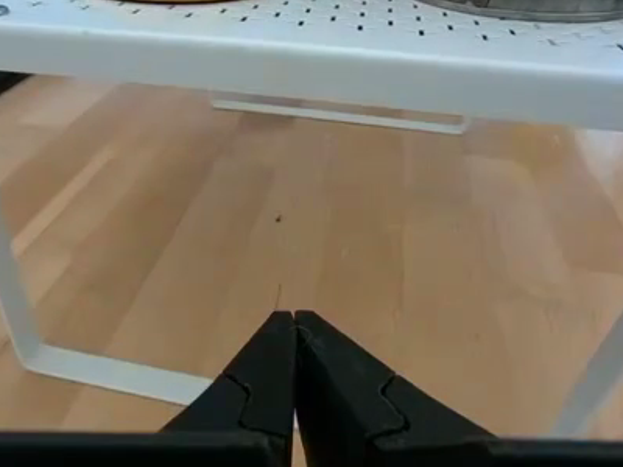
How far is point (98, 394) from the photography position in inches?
8.47

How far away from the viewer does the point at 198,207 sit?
33.6cm

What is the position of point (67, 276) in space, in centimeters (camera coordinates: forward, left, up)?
(27.2, 13.9, -2.4)

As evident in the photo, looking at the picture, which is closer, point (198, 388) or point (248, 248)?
point (198, 388)

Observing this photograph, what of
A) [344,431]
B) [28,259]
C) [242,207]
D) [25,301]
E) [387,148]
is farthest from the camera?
[387,148]

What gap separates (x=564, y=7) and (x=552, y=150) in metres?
0.307

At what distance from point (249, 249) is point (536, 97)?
0.680ft

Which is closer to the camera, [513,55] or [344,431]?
[344,431]

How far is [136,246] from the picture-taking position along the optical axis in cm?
29.7

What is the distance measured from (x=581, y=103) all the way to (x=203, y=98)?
0.400m

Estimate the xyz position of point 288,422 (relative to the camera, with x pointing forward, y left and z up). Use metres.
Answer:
(0.062, 0.003, -0.023)

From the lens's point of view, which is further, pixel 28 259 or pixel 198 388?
pixel 28 259

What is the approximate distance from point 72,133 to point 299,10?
32.1cm

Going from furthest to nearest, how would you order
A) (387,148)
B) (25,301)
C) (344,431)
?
1. (387,148)
2. (25,301)
3. (344,431)

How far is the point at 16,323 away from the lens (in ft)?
0.675

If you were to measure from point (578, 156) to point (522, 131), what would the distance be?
4.9cm

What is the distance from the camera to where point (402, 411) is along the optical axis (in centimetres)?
6.5

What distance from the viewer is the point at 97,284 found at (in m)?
0.270

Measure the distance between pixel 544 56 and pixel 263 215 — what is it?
229 millimetres

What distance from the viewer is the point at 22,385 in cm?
21.3

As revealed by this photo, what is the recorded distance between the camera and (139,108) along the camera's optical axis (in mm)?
450

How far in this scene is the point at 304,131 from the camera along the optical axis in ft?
1.429

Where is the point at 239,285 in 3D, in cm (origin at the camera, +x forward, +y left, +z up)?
(28.0, 4.1, -2.9)
